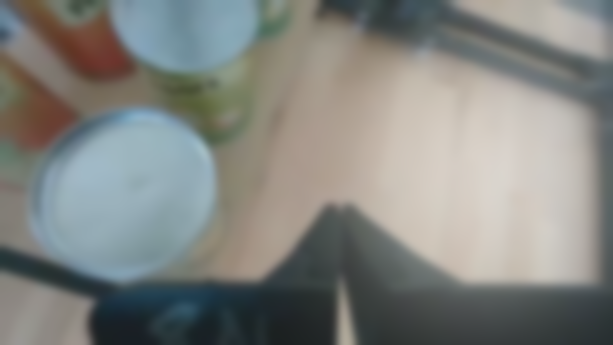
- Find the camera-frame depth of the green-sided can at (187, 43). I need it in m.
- 0.146 m
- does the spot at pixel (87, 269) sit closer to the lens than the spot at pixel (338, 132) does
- yes
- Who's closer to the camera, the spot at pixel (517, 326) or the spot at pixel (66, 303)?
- the spot at pixel (517, 326)
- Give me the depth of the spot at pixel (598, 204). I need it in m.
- 0.459 m
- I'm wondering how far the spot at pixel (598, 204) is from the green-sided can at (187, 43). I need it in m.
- 0.595 m
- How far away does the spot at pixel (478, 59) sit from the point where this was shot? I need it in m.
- 0.484 m
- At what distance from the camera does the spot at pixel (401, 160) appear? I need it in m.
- 0.421 m
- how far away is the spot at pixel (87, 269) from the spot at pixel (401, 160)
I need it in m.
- 0.377 m
